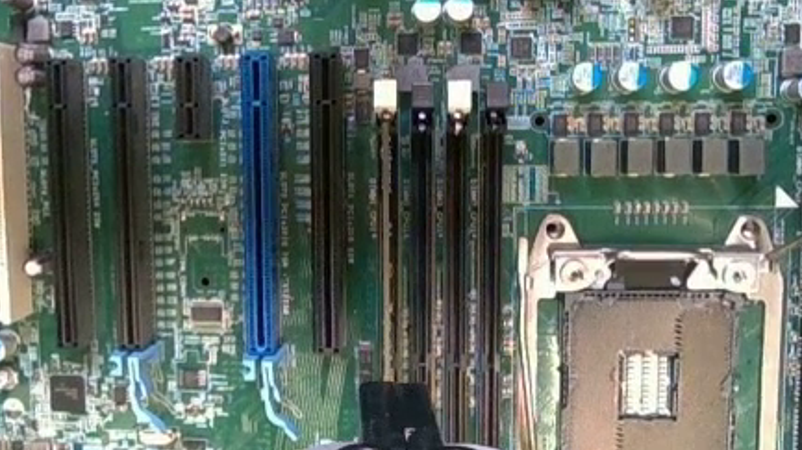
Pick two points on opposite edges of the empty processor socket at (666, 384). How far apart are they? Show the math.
Physical size ≈ 4.8 cm
Endpoints: (568, 381), (731, 386)
Size in the image = sqrt((731 - 568)^2 + (386 - 381)^2) = 163 px
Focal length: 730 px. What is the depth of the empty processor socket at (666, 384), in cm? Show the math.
Depth = focal length * physical size / size in the image = 730 * 4.8 / 163 = 21.5 cm
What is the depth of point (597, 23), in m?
0.213
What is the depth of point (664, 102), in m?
0.213
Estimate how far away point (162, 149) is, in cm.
22.9
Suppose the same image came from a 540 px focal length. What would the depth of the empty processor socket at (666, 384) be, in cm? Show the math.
Depth = focal length * physical size / size in the image = 540 * 4.8 / 163 = 15.9 cm
